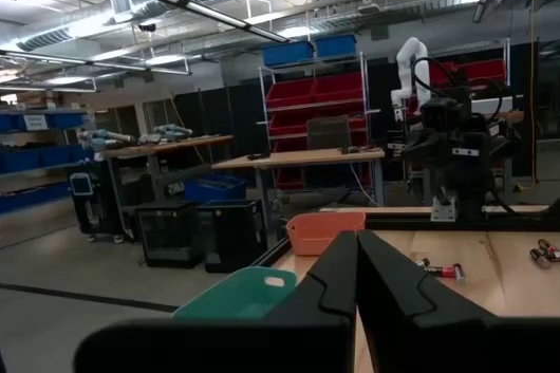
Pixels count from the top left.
Q: Lateral shift needed to align the end effector with the teal bin at column 246, row 295?
A: left 12.1 cm
Q: how much further does the gripper need to advance to be level with the teal bin at column 246, row 295
A: about 31.4 cm
Q: In the gripper frame, where vertically is the teal bin at column 246, row 295 compared with the gripper's line of pointing?
A: down 26.2 cm
